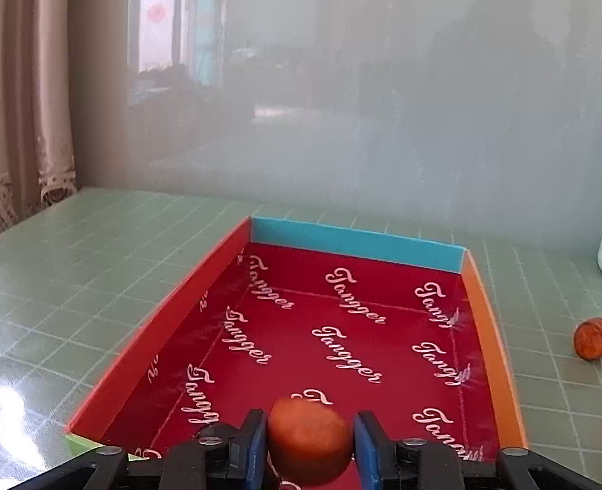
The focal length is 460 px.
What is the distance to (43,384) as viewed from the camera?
0.233 m

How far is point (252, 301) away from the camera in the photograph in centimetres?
33.4

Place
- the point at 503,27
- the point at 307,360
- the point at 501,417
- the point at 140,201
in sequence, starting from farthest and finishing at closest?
the point at 140,201 > the point at 503,27 > the point at 307,360 > the point at 501,417

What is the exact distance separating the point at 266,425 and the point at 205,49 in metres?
0.539

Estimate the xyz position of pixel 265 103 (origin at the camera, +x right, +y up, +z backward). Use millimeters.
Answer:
(-45, 176, -557)

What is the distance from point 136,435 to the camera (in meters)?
0.183

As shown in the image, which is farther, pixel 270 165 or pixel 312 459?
pixel 270 165

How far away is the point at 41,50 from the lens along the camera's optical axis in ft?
1.738

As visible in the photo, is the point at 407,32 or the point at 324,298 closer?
the point at 324,298

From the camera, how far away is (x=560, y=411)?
0.780 ft

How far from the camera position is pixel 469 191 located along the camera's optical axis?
1.719 ft

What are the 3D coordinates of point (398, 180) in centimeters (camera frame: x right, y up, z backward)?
(11.5, 7.9, -54.5)

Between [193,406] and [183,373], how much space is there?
0.020 meters

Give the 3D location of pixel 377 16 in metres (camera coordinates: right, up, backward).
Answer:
(0.085, 0.268, -0.488)

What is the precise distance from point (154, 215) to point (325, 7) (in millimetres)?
313

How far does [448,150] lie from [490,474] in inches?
18.92

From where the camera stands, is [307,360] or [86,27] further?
[86,27]

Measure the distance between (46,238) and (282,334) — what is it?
300mm

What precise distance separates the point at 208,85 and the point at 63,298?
351 mm

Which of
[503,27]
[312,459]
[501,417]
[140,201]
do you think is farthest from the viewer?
[140,201]

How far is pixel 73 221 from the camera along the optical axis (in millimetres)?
482

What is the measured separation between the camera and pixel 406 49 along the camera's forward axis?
492mm

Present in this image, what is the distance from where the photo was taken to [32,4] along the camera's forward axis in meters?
0.512
